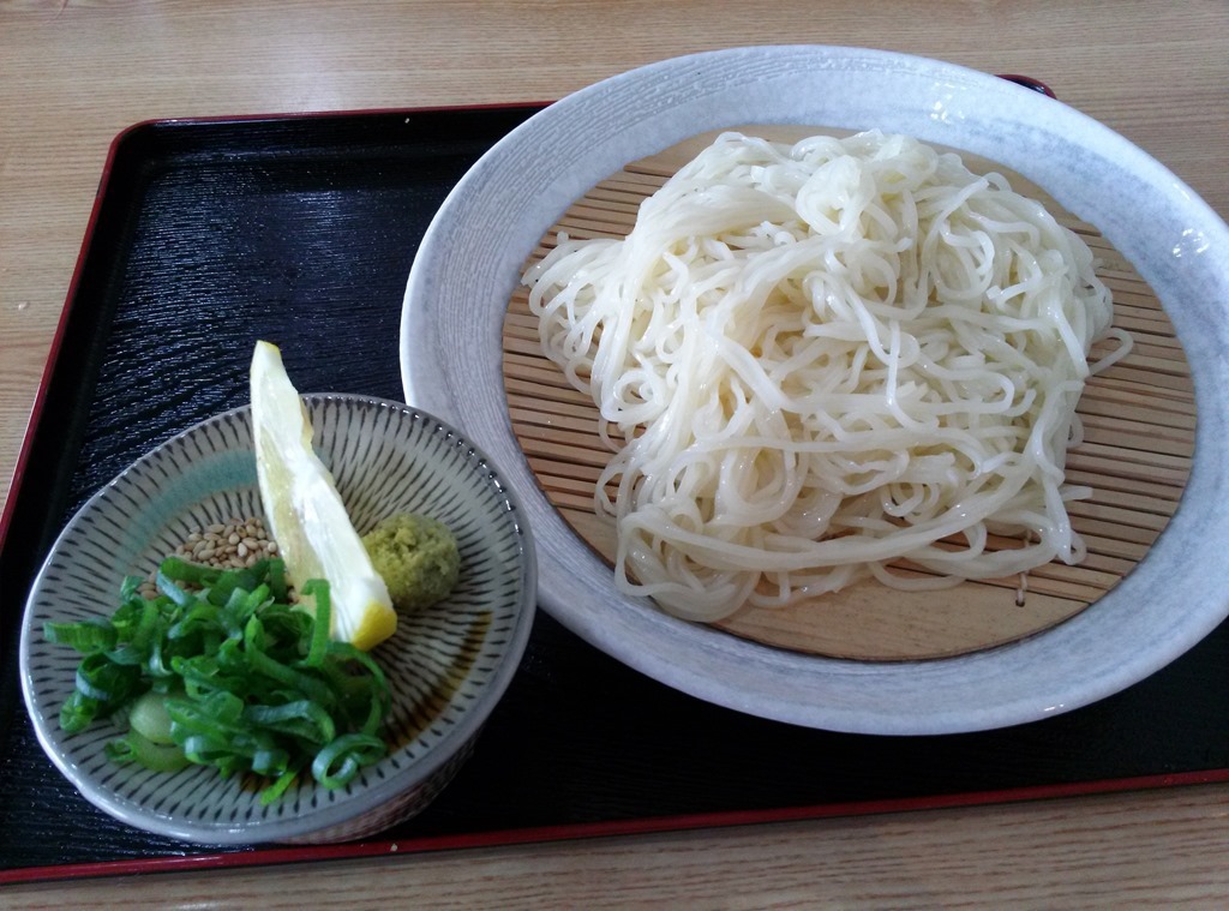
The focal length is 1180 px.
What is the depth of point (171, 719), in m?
0.243
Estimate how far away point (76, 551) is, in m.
0.266
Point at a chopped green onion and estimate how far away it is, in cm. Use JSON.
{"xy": [228, 677], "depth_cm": 23.8}
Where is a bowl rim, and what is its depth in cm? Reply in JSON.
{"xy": [372, 791], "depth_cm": 23.6}
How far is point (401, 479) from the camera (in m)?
0.290
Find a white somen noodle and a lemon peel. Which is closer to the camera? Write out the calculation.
White somen noodle: at (829, 372), depth ≈ 35.1 cm
Lemon peel: at (312, 509), depth ≈ 25.9 cm
Comparison: 25.9 < 35.1
Closer: lemon peel
